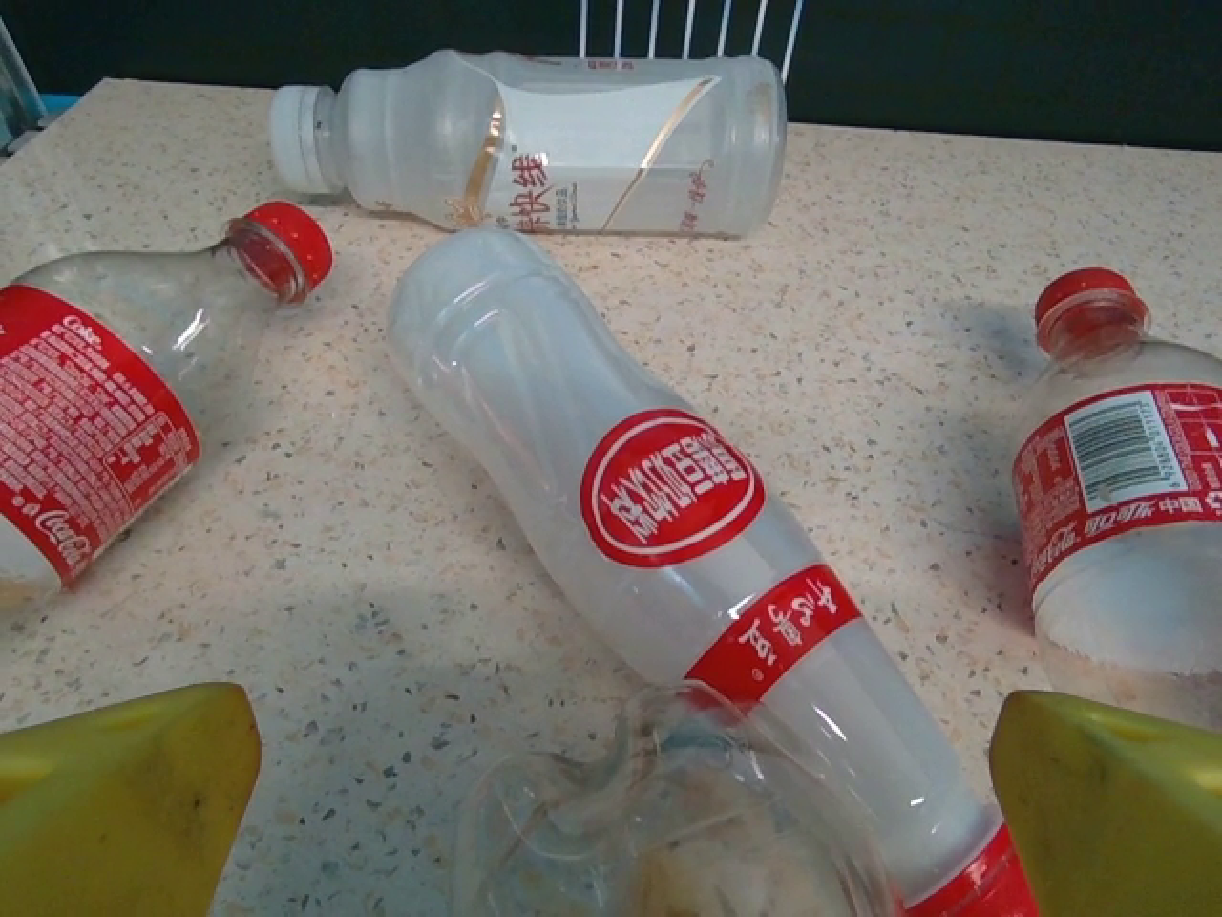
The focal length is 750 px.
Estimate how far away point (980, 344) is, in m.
0.29
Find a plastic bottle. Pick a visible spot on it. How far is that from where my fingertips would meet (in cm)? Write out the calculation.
Where the fingertips would meet: at (621, 730), depth: about 9.3 cm
Plastic bottle: at (663, 535), depth: about 15.5 cm
Ahead = object depth - fingertip depth = 15.5 - 9.3 = 6.2 cm
Right of the fingertips: about 1.0 cm
Down from the fingertips: about -1.8 cm
Total distance = sqrt(ahead^2 + right^2 + down^2) = sqrt(6.2^2 + 1.0^2 + (-1.8)^2) = 6.5 cm
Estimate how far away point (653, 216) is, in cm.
29.9
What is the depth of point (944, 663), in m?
0.19
